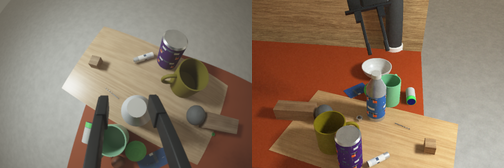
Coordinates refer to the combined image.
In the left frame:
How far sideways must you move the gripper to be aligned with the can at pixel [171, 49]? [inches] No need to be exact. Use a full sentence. Seen from the wrist camera, the can at pixel [171, 49] is offset from the fingertips by 4 inches to the right.
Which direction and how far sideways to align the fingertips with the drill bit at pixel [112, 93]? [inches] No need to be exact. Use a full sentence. Lining my fingers up with the drill bit at pixel [112, 93] takes a sideways move of 1 inch to the left.
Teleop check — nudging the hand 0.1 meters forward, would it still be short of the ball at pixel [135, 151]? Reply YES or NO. NO
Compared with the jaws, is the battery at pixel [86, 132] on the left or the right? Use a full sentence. In this image, the battery at pixel [86, 132] sits on the gripper's left.
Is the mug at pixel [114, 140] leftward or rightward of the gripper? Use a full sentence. Aligning the TCP with the mug at pixel [114, 140] requires a shift to the left.
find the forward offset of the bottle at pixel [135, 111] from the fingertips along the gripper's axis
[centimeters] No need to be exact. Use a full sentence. The forward offset of the bottle at pixel [135, 111] from the gripper's fingertips along the gripper's axis is 5 centimeters.
